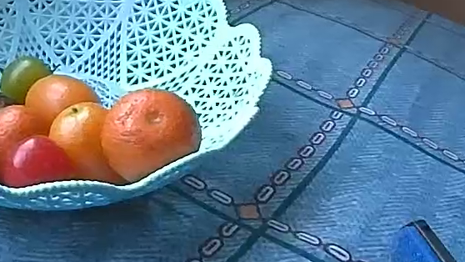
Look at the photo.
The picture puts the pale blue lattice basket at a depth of 33.4 centimeters.
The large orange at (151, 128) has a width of 3.8 centimeters.
